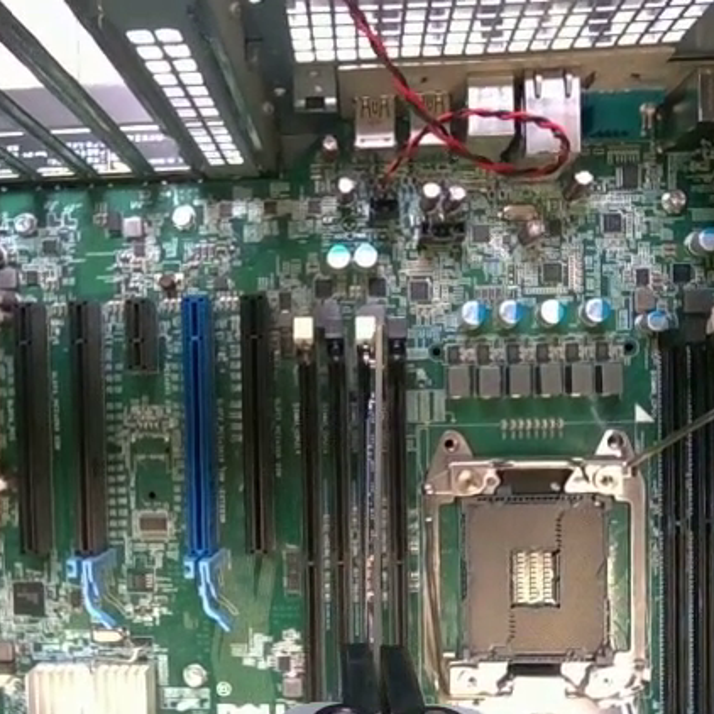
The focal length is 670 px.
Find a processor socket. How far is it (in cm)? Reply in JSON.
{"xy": [525, 567], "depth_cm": 23.3}
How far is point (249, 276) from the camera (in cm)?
23.8
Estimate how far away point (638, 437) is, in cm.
23.1
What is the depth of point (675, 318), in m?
0.229
